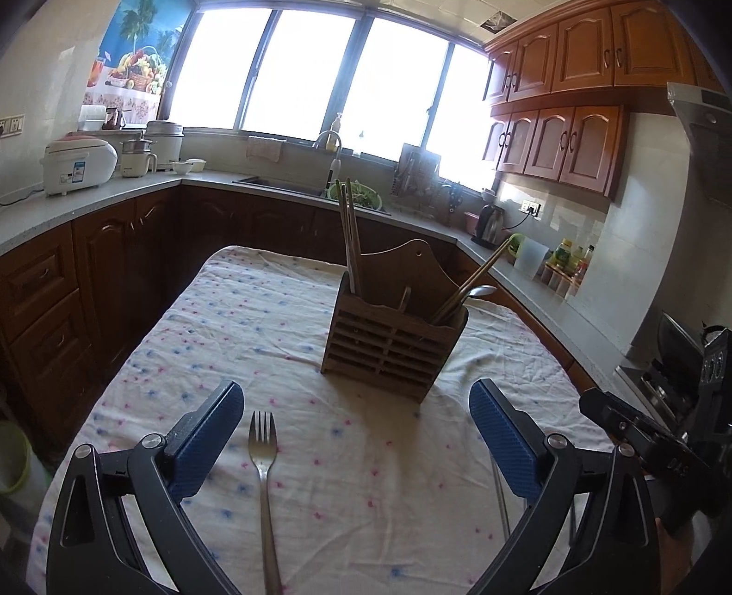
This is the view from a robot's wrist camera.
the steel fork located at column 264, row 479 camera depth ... 0.204 m
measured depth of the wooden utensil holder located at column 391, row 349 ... 0.331 m
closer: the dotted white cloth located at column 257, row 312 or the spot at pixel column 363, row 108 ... the dotted white cloth located at column 257, row 312
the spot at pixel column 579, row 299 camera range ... 0.897 m
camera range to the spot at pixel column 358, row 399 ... 0.333 m
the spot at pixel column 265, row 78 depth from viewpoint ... 1.513 m
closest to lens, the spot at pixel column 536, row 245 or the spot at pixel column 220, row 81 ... the spot at pixel column 536, row 245
